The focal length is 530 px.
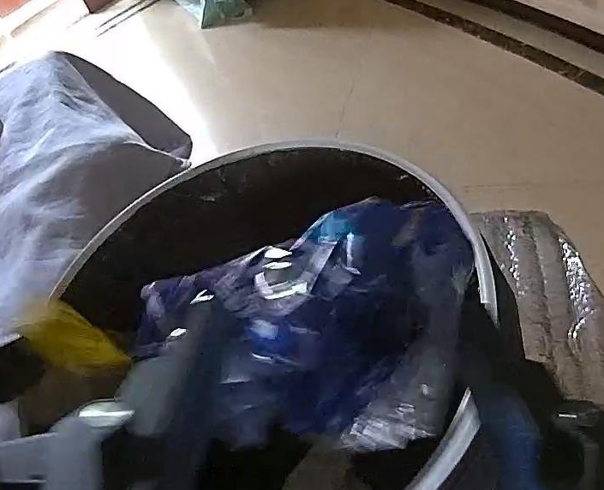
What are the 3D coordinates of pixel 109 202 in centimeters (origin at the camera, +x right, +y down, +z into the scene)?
(-12.9, -2.6, 33.9)

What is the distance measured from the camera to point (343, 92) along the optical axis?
3.787 feet

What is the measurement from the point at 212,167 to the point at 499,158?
729 millimetres

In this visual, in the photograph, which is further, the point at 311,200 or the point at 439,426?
the point at 311,200

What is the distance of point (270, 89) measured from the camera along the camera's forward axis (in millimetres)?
1273

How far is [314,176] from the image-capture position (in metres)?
0.248

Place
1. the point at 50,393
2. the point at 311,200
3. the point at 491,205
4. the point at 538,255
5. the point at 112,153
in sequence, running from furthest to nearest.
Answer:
the point at 491,205
the point at 538,255
the point at 112,153
the point at 311,200
the point at 50,393

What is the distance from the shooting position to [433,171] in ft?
2.971

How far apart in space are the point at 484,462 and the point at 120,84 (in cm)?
65.4

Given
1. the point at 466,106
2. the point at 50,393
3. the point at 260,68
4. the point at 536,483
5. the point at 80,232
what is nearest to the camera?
the point at 536,483

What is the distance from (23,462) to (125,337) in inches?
7.01

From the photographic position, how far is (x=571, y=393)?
0.403 m

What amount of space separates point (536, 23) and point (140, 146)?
1018 millimetres

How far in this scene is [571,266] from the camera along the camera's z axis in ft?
1.538

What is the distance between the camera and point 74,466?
0.224 ft

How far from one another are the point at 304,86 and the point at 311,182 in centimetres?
103.6

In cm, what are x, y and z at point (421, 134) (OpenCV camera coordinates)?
(22.7, -20.7, 97.5)

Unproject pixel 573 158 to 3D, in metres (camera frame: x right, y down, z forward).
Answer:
(0.456, -0.137, 0.801)

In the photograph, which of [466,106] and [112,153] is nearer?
[112,153]

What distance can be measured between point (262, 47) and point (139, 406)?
146.9 cm

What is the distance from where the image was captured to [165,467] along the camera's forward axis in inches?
2.91

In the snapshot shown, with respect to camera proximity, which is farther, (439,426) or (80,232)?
(80,232)

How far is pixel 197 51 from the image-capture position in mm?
1563
